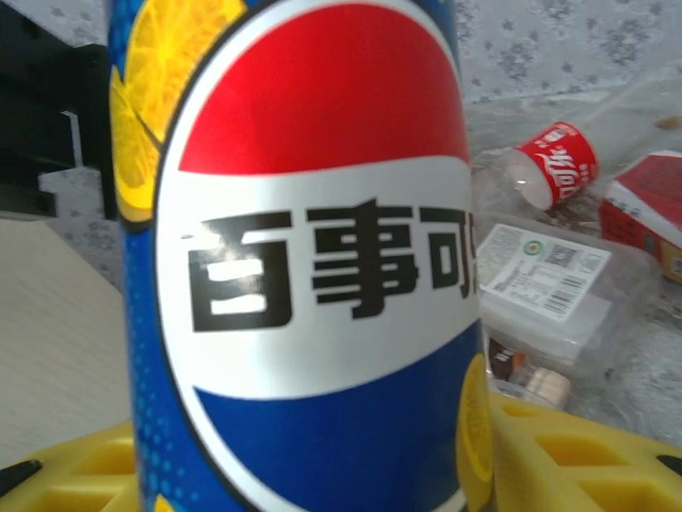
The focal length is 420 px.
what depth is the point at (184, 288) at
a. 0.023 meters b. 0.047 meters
b.
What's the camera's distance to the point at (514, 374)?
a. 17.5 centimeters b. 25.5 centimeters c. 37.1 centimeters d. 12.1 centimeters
b.
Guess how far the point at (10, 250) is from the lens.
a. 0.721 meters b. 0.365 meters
b.
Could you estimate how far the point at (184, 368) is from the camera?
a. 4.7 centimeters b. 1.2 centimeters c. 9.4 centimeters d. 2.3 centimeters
a.
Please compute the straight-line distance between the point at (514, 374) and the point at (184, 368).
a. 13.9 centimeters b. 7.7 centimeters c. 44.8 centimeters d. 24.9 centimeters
d.
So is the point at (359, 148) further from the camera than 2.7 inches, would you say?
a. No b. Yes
a.
